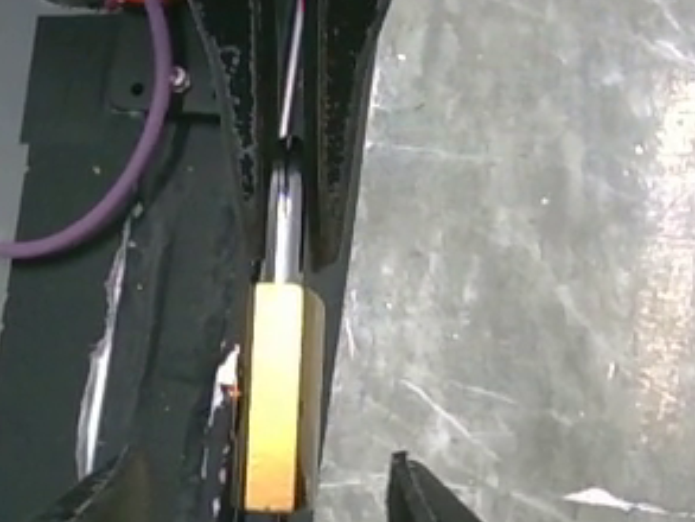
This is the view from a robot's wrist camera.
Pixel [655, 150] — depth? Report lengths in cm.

Close to 41.0 centimetres.

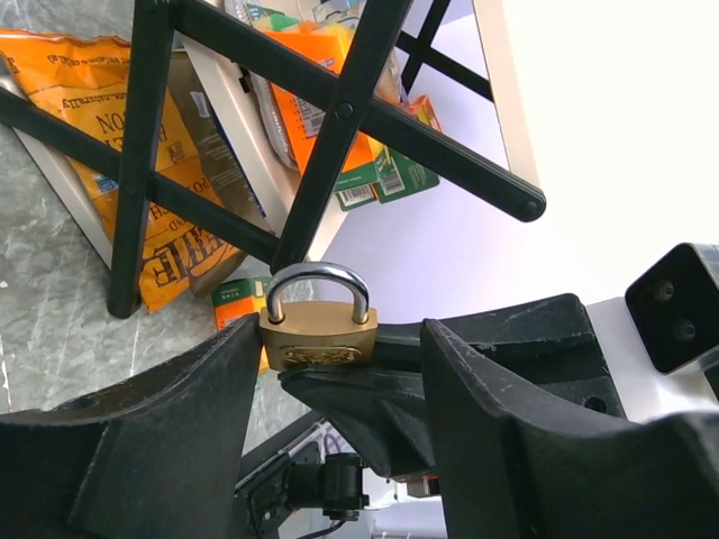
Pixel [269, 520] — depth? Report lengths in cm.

Close to 61.0 centimetres.

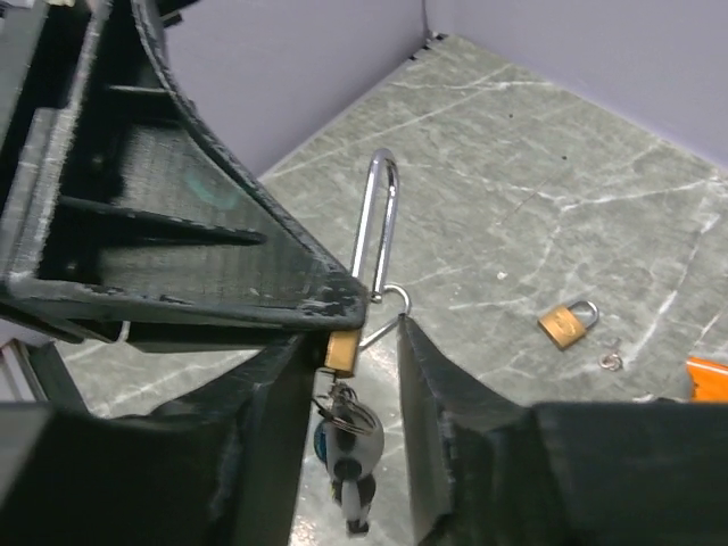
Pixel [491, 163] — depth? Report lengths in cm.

Close to 56.0 centimetres.

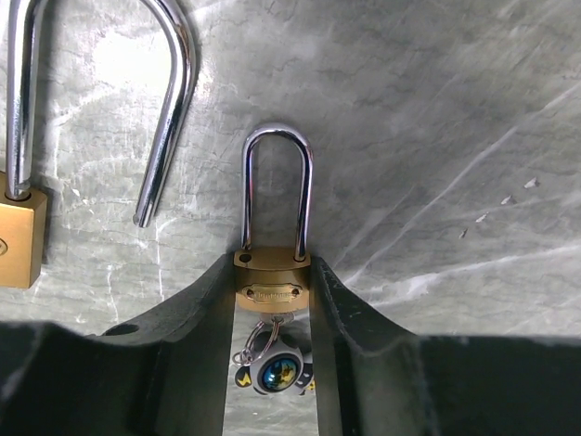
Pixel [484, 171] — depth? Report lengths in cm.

Close to 12.4 centimetres.

